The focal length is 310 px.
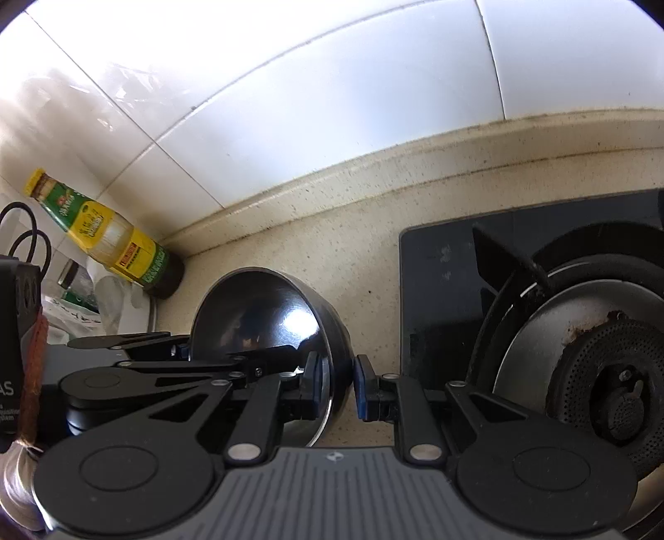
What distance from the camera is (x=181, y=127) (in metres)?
0.252

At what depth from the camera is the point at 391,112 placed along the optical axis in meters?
0.235

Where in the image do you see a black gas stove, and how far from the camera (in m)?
(540, 312), 0.167 m

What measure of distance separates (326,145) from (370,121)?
5.0cm

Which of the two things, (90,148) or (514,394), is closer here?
(514,394)

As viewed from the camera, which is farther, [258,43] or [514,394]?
[258,43]

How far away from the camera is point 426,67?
0.192m

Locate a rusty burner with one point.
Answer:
(614,374)

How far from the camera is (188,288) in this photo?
0.389 m

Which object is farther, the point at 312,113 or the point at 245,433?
the point at 312,113

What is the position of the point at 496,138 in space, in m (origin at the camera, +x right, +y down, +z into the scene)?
(0.145, -0.131, 0.224)

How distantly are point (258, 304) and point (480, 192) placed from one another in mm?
214

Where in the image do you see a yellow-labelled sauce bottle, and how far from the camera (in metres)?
[108, 237], 0.306 metres

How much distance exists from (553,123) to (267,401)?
303mm

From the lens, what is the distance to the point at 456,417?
73mm

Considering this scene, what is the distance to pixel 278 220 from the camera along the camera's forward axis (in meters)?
0.351

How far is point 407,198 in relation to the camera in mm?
285

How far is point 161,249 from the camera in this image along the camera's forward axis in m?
0.382

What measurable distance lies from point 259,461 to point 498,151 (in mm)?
293

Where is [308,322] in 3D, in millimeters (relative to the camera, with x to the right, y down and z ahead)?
(-14, 21, 172)
